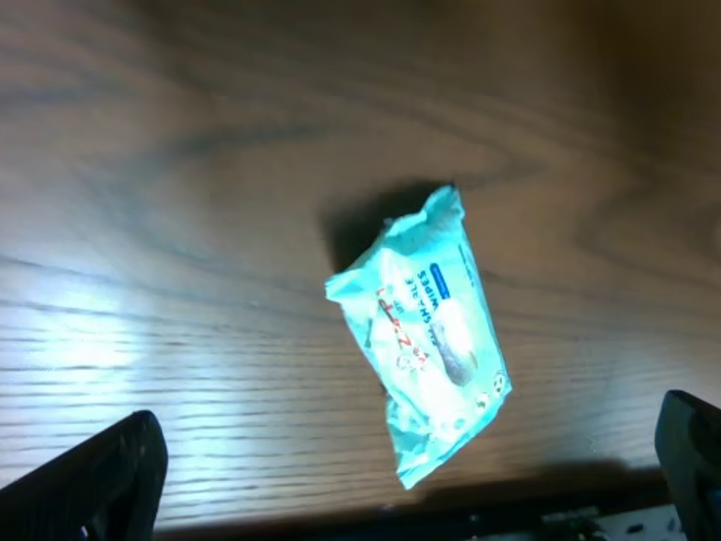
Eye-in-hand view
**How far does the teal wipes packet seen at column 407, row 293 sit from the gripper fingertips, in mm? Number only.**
113

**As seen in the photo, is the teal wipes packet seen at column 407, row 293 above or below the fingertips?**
above

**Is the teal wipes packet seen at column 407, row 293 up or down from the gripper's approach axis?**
down

